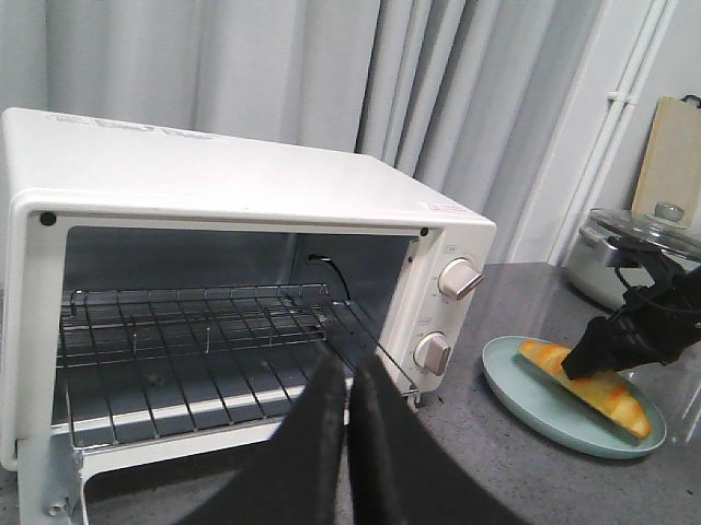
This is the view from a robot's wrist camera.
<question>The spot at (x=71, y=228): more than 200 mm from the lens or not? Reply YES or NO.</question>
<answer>YES.</answer>
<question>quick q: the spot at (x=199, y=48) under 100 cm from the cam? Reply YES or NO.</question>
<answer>YES.</answer>
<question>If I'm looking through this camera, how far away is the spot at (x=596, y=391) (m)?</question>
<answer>Its depth is about 0.573 m.</answer>
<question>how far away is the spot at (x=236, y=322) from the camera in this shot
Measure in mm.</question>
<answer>It's 564 mm away.</answer>
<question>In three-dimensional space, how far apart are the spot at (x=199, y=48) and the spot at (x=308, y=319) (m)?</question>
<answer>Around 0.326 m, point to point.</answer>
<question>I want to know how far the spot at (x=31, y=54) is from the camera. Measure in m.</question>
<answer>About 0.495 m from the camera.</answer>
